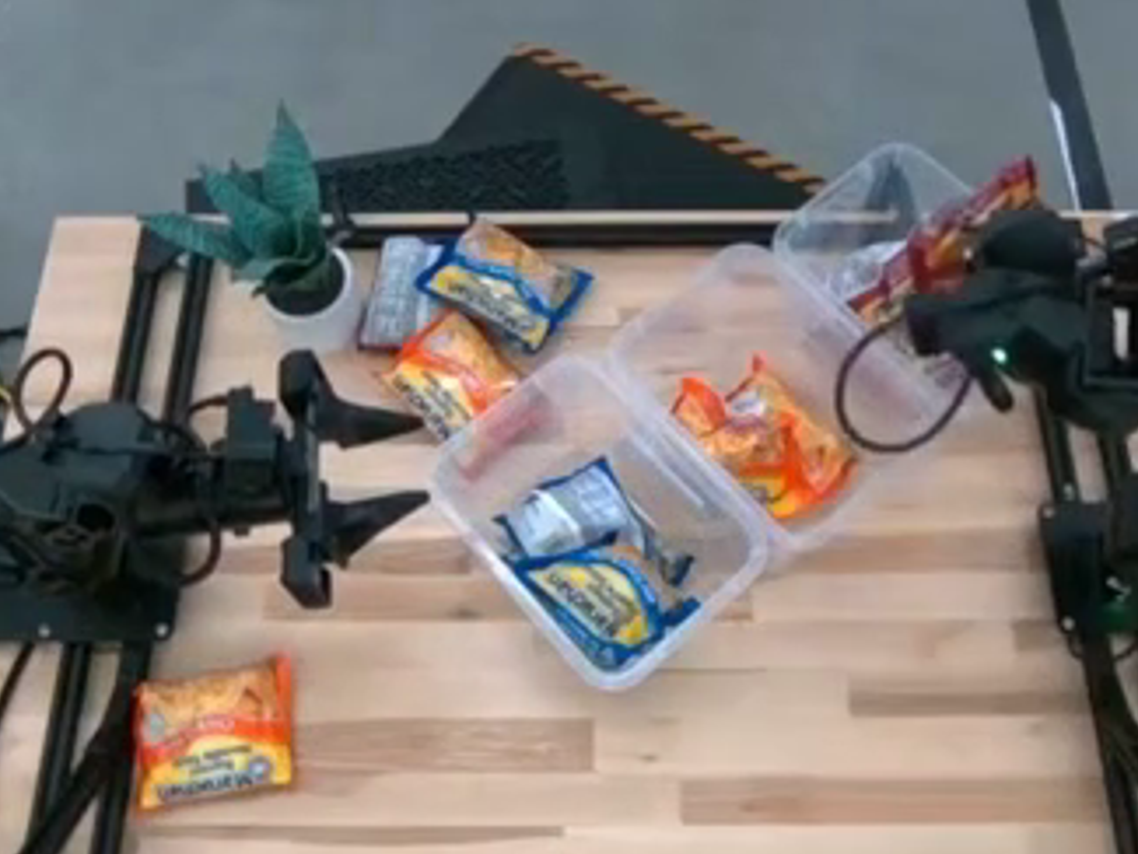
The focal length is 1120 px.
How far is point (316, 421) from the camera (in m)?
0.808
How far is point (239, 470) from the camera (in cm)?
73.1
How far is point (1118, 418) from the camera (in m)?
0.740
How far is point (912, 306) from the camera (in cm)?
82.9
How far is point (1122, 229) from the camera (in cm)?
79.7
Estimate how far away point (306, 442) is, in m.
0.805
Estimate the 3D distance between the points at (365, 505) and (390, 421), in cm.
6.9
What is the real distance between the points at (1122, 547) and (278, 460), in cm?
66.7
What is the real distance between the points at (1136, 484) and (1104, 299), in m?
0.261
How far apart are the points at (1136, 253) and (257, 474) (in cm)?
63.2
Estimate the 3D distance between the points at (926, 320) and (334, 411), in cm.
43.7
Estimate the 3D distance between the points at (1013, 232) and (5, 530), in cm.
78.9
